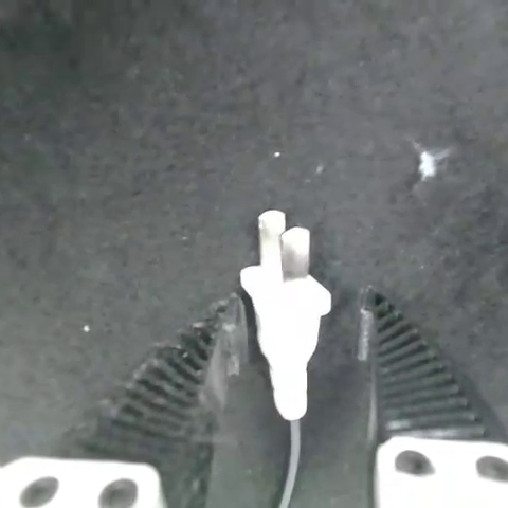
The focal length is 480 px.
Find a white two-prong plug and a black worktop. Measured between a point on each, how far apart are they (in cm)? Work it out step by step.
White two-prong plug: at (288, 319), depth ≈ 11.2 cm
Black worktop: at (111, 127), depth ≈ 10.3 cm
Difference in the image plane ≈ 5.7 cm
Depth difference = 11.2 - 10.3 = 0.9 cm
Total distance = sqrt(difference in the image plane^2 + depth difference^2) = sqrt(5.7^2 + 0.9^2) = 5.8 cm
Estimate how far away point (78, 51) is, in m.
0.097
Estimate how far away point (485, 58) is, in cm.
10.7
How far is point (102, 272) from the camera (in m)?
0.115
